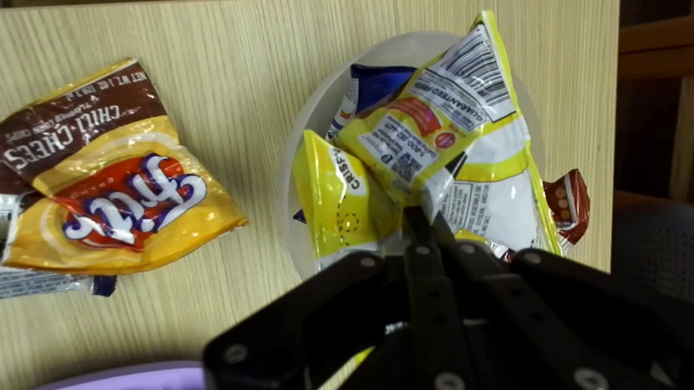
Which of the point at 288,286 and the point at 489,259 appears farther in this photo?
the point at 288,286

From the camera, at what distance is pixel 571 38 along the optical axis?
400 mm

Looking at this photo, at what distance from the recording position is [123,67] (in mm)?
244

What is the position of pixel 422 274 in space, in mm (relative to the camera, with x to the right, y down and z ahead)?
(20, 22, 110)

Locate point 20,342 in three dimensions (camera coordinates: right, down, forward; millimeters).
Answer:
(-210, 94, 254)

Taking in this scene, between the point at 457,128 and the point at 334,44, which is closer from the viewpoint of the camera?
the point at 457,128

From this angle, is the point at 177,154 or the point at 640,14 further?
the point at 640,14

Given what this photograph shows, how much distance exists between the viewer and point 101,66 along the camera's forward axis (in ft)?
0.793

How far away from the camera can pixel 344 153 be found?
0.164m

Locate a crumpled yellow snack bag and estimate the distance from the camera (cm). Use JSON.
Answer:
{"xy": [414, 143], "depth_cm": 16.2}

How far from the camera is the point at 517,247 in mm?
167

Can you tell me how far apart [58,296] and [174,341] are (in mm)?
82

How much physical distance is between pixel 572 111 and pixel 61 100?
0.449 meters

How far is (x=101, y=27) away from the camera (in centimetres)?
23.7

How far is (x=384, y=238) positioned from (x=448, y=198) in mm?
32

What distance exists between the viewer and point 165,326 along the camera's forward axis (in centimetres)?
29.2

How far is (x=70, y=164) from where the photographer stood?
220mm

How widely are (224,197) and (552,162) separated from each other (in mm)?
346
